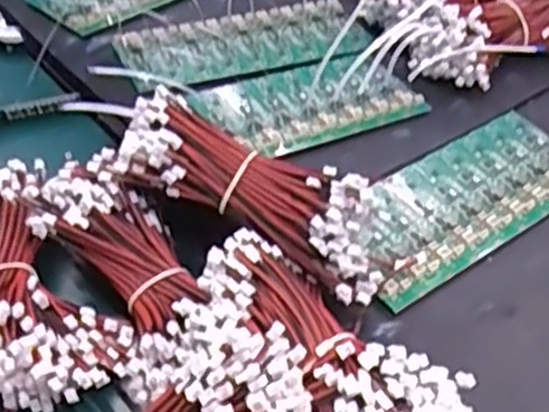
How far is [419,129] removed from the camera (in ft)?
1.785

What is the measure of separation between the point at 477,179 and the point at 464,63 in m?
0.098

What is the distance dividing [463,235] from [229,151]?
0.154 metres

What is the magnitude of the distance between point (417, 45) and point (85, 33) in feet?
0.840

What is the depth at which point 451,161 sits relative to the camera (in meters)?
0.523

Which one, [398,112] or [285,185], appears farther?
[398,112]

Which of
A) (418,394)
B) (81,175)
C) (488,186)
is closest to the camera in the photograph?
(418,394)

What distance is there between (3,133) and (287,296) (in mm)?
302

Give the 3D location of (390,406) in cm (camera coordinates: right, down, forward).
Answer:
(4.8, 8.3, 32.0)

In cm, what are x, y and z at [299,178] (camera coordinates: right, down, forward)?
(1.3, -1.5, 42.1)

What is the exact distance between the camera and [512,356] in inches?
16.69

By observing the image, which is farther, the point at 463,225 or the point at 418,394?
the point at 463,225

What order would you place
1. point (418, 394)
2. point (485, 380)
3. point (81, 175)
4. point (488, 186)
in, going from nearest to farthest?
point (418, 394)
point (485, 380)
point (81, 175)
point (488, 186)

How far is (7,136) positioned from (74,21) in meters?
0.107

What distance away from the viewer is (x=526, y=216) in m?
0.487

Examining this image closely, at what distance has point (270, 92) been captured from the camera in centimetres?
55.1

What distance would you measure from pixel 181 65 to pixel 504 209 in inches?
9.98

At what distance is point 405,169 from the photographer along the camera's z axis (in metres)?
0.513

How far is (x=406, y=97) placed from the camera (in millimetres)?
556

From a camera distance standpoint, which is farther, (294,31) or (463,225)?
(294,31)

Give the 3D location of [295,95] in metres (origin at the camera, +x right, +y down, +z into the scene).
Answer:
(0.015, -0.078, 0.551)

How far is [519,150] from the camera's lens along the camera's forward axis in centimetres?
53.3

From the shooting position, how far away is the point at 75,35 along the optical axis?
0.598 meters
